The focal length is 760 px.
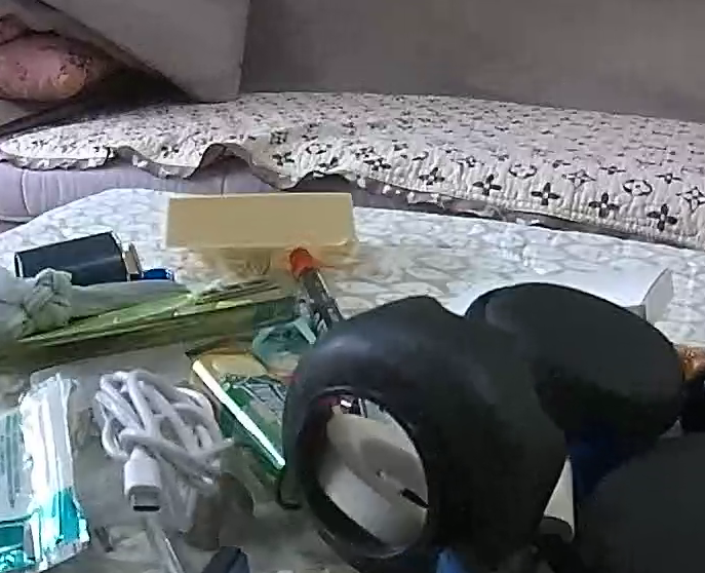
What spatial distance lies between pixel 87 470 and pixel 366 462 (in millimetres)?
96

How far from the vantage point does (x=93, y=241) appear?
0.304m

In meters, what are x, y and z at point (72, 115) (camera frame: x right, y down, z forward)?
(-0.432, -0.276, 1.127)

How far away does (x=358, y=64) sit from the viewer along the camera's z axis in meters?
1.303

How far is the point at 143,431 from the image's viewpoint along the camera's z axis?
0.158m

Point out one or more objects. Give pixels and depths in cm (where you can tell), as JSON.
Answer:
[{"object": "patterned tablecloth", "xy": [472, 247], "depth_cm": 38.1}, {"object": "white cable", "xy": [156, 436]}, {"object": "black tyre-like ring", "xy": [418, 431]}]

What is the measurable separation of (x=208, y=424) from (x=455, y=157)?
0.607 meters

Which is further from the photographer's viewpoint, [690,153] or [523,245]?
[690,153]

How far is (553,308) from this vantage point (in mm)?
200

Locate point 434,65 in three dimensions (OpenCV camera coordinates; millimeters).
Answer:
(137, -376, 1259)

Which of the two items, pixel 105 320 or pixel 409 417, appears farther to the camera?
pixel 105 320

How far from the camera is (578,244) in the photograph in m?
0.378

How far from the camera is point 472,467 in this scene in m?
0.115

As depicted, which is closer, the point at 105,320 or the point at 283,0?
the point at 105,320

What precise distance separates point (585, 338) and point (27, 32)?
3.527 feet

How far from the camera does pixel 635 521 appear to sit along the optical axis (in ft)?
0.444

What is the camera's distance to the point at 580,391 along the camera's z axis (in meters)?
0.176

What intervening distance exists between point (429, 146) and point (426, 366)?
0.676 metres
